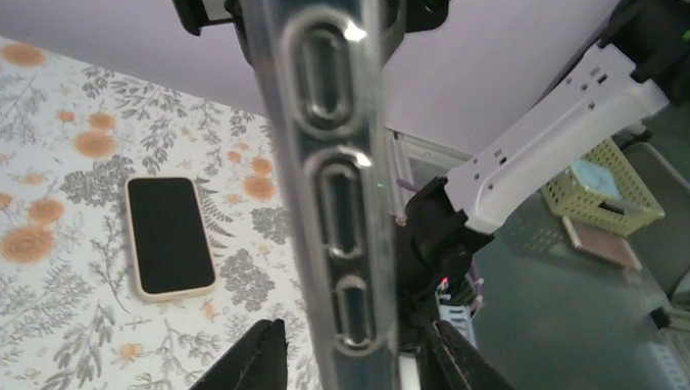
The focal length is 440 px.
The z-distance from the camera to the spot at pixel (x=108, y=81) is 23in.
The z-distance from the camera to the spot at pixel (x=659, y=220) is 34in.
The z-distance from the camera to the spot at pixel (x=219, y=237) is 19in.
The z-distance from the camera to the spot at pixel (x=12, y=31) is 24in.
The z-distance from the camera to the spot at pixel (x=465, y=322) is 22in.
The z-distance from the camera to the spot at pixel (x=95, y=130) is 21in.
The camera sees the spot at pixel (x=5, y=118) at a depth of 19in.
